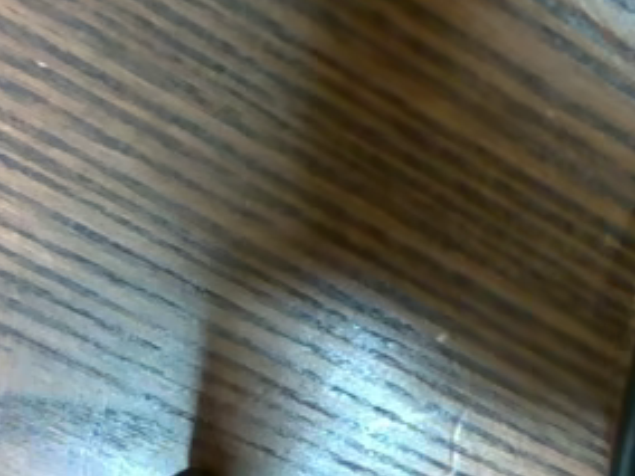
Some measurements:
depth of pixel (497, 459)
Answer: about 9.0 centimeters
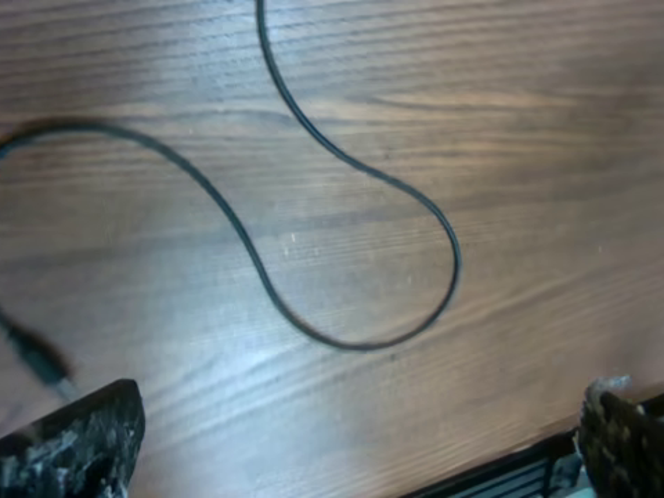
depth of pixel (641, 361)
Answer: about 48.1 centimeters
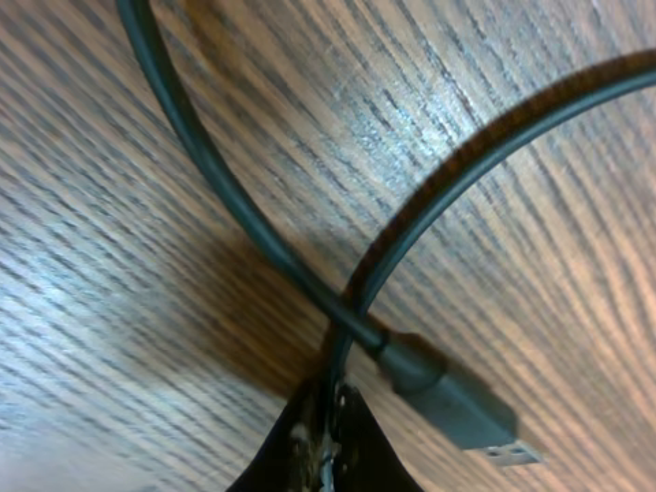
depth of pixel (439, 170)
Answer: about 8.1 centimeters
